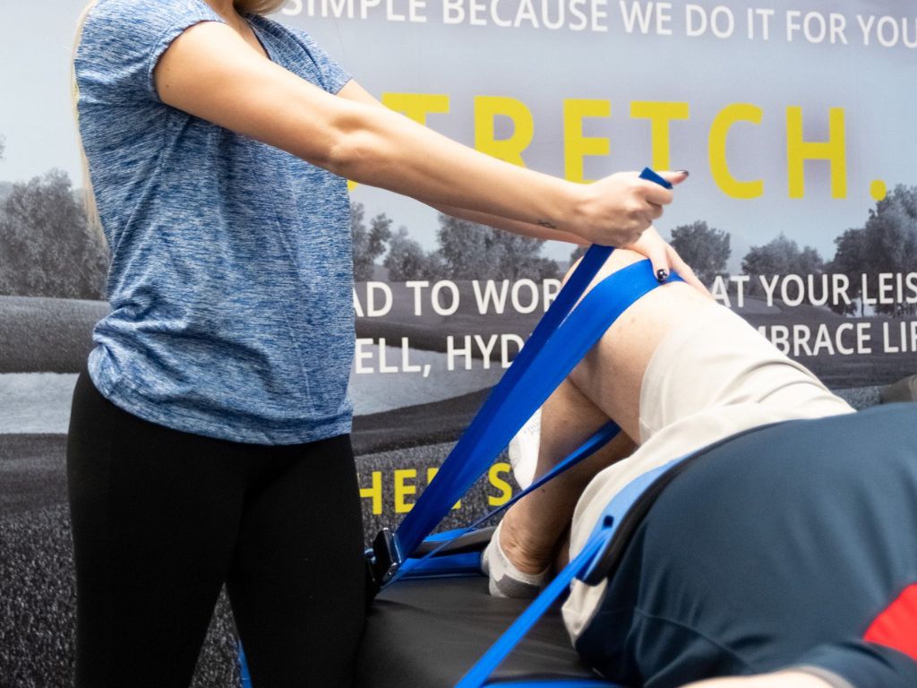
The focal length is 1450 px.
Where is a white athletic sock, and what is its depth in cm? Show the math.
Position in the image: (509, 573)
Edges: (484, 551), (535, 597)
Size in the image = √((535 − 484)² + (597 − 551)²) = 69 px
Actual size ≈ 9.1 cm
Distance = focal length × actual size / size in the image = 1450 × 9.1 / 69 = 191.2 cm
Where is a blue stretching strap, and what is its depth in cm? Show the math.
Position in the image: (527, 387)
Edges: (381, 581), (671, 185)
Size in the image = √((671 − 381)² + (581 − 185)²) = 491 px
Actual size ≈ 54.8 cm
Distance = focal length × actual size / size in the image = 1450 × 54.8 / 491 = 161.8 cm
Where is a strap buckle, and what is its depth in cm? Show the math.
Position in the image: (383, 558)
Edges: (379, 589), (388, 528)
Size in the image = √((388 − 379)² + (589 − 528)²) = 62 px
Actual size ≈ 7.7 cm
Distance = focal length × actual size / size in the image = 1450 × 7.7 / 62 = 180.1 cm
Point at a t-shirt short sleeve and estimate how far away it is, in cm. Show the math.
Position in the image: (323, 64)
Edges: (296, 29), (342, 87)
Size in the image = √((342 − 296)² + (87 − 29)²) = 74 px
Actual size ≈ 9.1 cm
Distance = focal length × actual size / size in the image = 1450 × 9.1 / 74 = 178.3 cm
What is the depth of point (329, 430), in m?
1.669
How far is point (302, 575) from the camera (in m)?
1.663
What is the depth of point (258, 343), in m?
1.574
